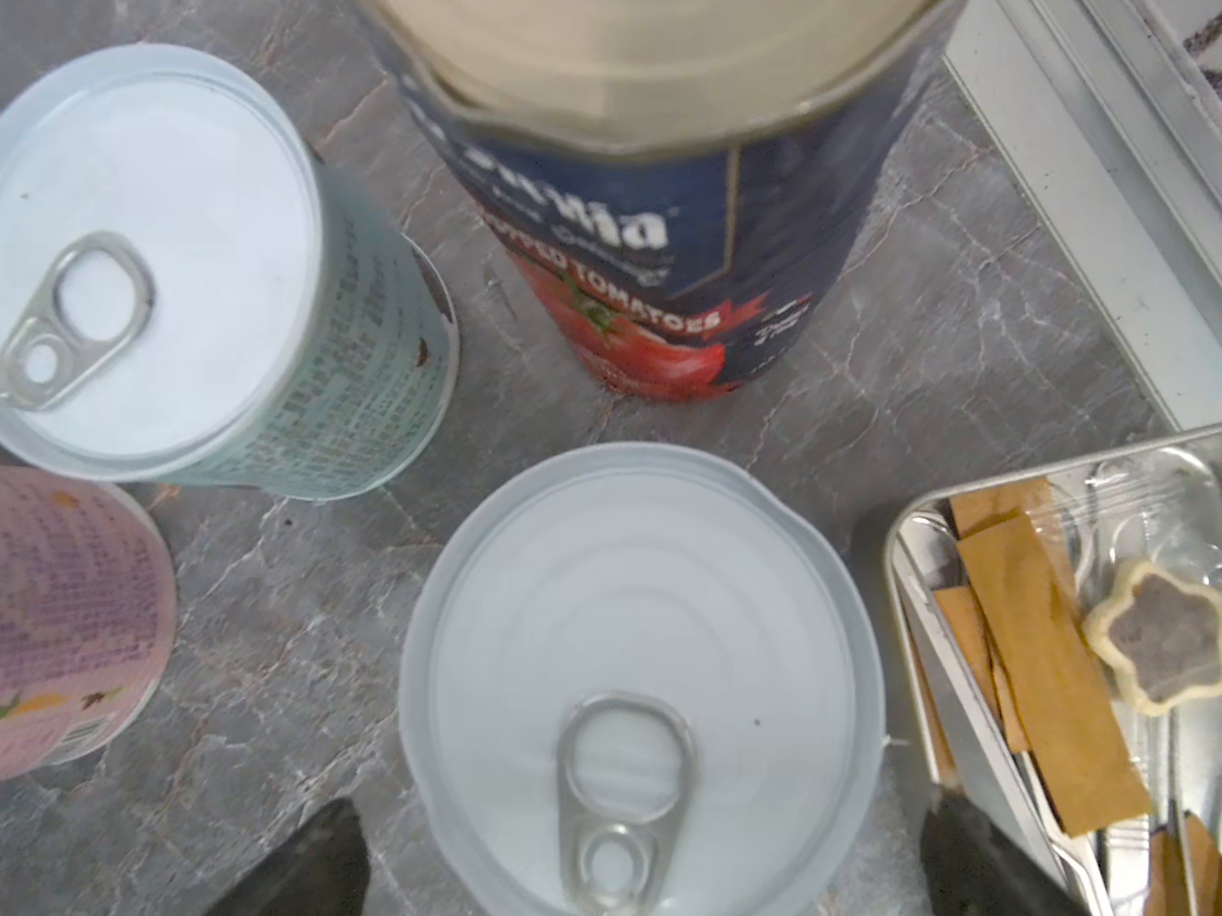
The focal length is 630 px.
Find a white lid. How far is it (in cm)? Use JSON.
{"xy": [628, 573], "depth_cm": 9.9}
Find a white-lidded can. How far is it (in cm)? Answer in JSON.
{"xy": [198, 323], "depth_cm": 11.1}
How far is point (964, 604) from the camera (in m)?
0.146
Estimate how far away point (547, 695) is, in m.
0.100
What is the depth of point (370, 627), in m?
0.165
